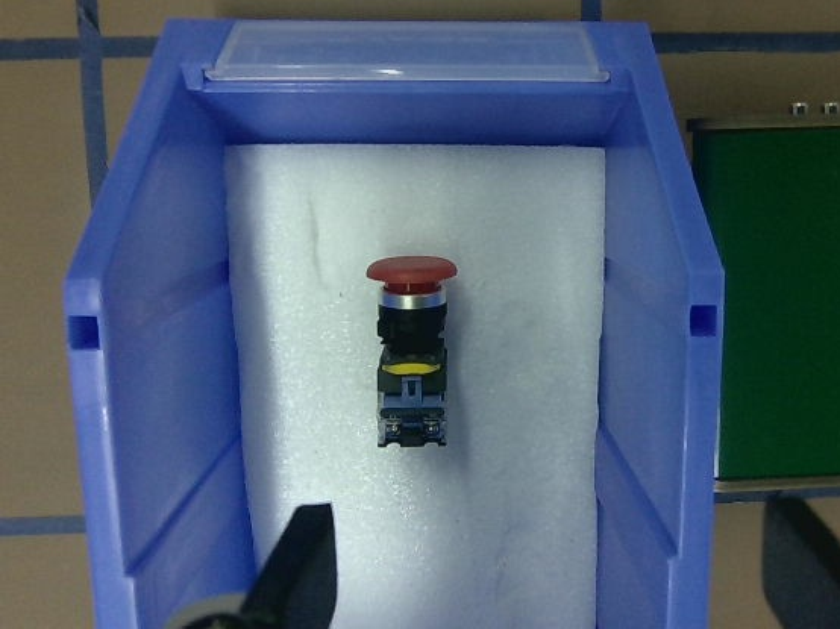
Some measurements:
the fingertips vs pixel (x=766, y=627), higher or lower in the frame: Higher
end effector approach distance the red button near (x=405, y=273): 12.5 cm
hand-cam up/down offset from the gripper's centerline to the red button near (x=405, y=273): Up 4.1 cm
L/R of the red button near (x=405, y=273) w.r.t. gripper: Left
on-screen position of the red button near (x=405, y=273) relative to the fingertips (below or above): Above
